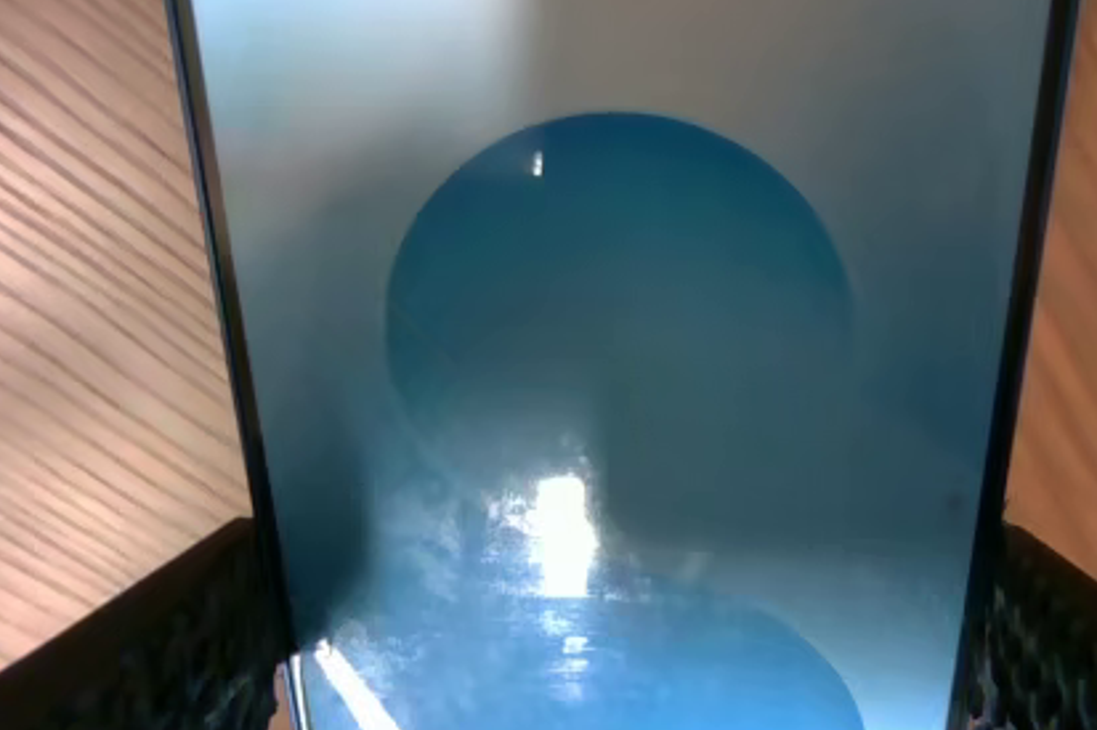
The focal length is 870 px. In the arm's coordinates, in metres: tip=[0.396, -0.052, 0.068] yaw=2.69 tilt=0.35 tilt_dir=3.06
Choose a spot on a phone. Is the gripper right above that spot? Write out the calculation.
Phone: pixel (625, 38)
Spot straight below the gripper: (627, 571)
Gap right in the image ≈ -0.002 m
Gap up in the image ≈ 0.057 m
Image right, in the arm's axes = (cos(yaw), sin(yaw)) = (cos(2.69), sin(2.69)) = (-0.900, 0.436)
Image up, in the arm's axes = (-sin(yaw), cos(yaw)) = (-0.436, -0.900)
Move = gap right × image right + gap up × image up = -0.002 × (-0.900, 0.436) + 0.057 × (-0.436, -0.900) = (-0.023, -0.052) m
New position = tip + move = (0.396, -0.052) + (-0.023, -0.052) = (0.373, -0.104) m
Length of the move = √((-0.023)² + (-0.052)²) = 0.057 m
Lined up (within 0.02 m)? 0.057 ≥ 0.02, so no
